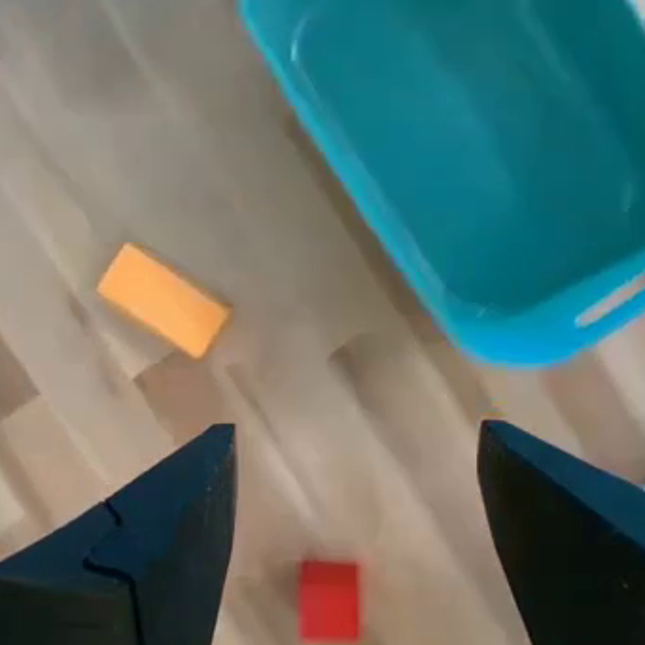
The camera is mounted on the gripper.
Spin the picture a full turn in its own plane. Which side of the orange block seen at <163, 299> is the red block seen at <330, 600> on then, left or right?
right
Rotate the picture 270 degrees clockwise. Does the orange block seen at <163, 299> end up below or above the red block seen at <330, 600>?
below
